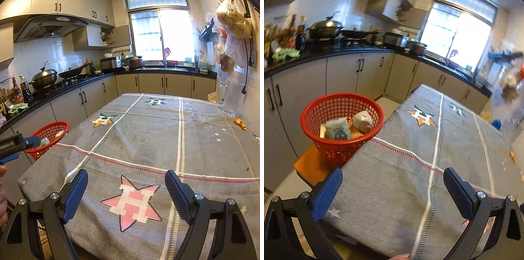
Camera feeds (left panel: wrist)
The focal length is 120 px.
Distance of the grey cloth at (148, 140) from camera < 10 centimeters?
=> Nope.
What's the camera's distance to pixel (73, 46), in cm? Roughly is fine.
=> About 144 centimeters.
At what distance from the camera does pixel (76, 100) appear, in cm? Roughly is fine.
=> About 113 centimeters.
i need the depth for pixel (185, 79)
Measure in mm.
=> About 1378 millimeters.
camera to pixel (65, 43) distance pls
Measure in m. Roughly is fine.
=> About 1.29 meters.
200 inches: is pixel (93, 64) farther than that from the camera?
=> Nope.
